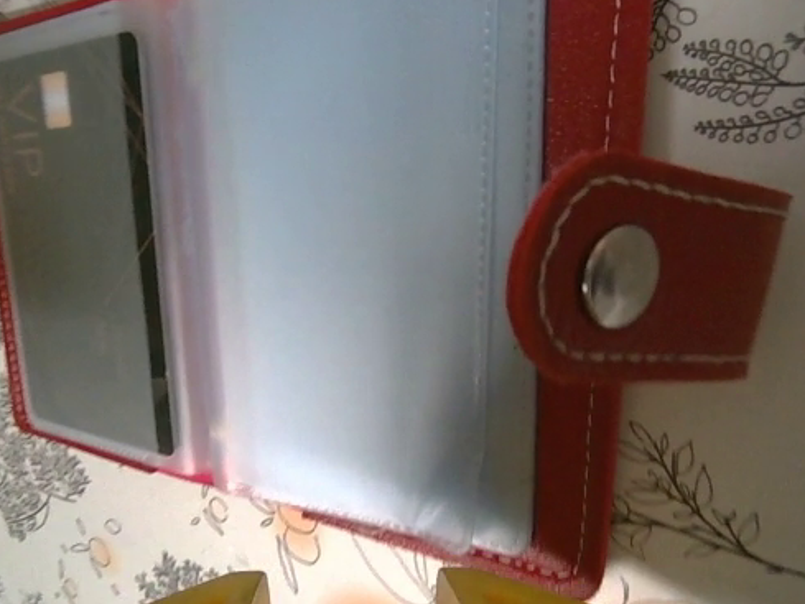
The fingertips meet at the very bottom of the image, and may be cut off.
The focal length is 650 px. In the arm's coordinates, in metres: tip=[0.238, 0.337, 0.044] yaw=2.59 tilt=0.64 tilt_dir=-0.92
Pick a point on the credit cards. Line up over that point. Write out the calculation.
Credit cards: at (86, 255)
Spot straight below the gripper: (432, 528)
Offset right in the picture ≈ -0.080 m
Offset up in the picture ≈ 0.046 m
Picture right, in the arm's axes = (cos(yaw), sin(yaw)) = (cos(2.59), sin(2.59)) = (-0.852, 0.524)
Picture up, in the arm's axes = (-sin(yaw), cos(yaw)) = (-0.524, -0.852)
Move = offset right * picture right + offset up * picture up = -0.080 * (-0.852, 0.524) + 0.046 * (-0.524, -0.852) = (0.044, -0.081) m
Target = tip + move = (0.238, 0.337) + (0.044, -0.081) = (0.282, 0.256) m
Distance to move = sqrt(0.044^2 + (-0.081)^2) = 0.092 m
Lined up before the move (within 0.02 m)? 0.092 >= 0.02, so no
